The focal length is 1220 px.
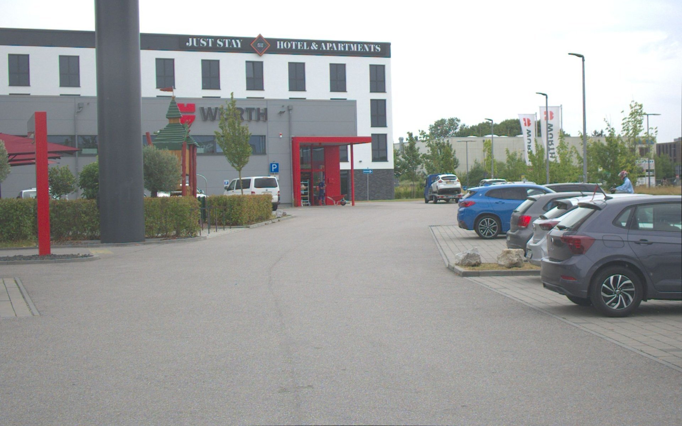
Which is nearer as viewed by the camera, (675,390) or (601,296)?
(675,390)

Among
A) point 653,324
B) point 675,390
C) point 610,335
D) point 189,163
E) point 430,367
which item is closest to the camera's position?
point 675,390

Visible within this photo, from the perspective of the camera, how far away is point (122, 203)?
3327cm

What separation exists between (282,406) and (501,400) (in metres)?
1.63

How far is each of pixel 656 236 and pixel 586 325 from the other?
1474 millimetres

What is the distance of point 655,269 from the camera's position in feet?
47.7

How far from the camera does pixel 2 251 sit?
30.0 meters

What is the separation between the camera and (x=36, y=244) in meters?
31.9

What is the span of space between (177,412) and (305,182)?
67724mm

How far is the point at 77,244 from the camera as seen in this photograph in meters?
31.7

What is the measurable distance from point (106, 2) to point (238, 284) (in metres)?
15.3

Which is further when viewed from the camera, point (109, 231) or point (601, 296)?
point (109, 231)

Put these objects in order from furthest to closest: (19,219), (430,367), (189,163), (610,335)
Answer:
(189,163), (19,219), (610,335), (430,367)

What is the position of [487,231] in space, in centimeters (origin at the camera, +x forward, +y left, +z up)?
(3425, -420, -64)

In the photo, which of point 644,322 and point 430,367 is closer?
point 430,367

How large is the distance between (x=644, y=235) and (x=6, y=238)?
2200cm

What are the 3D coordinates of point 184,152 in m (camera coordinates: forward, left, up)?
(48.54, 6.13, 2.23)

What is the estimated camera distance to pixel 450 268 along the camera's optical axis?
78.1 feet

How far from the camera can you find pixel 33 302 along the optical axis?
1752cm

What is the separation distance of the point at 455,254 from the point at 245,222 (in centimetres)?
1717

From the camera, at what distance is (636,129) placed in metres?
59.7

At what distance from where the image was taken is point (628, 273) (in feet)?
47.7

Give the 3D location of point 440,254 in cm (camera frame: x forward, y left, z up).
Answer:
(2810, -235, -104)
